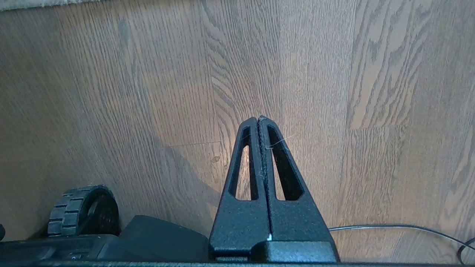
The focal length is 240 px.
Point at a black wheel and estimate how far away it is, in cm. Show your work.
Pixel: (84, 212)
Edge pixels: (51, 211), (117, 209)
Apparent size = sqrt((117 - 51)^2 + (211 - 209)^2) = 66 px
Actual size: about 12.4 cm
Distance = focal length * actual size / apparent size = 240 * 12.4 / 66 = 45.1 cm
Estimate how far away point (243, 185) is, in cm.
52.4
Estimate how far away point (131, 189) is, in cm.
53.2
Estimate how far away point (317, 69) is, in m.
0.42
